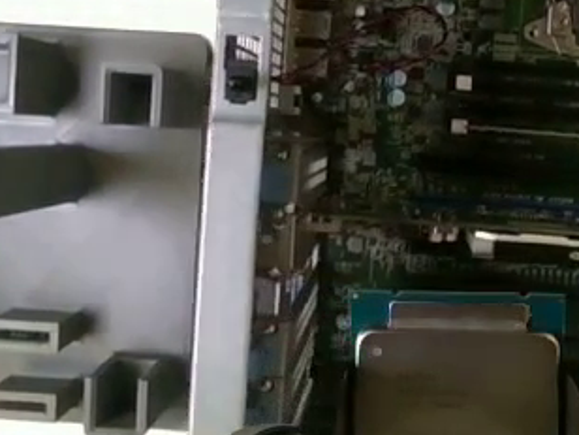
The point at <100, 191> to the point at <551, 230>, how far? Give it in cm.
about 23.4 cm
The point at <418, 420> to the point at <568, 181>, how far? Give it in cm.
about 23.2 cm
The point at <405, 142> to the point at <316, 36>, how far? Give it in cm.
about 6.7 cm
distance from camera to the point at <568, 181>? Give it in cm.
about 35.3 cm
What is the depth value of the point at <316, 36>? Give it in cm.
about 34.7 cm
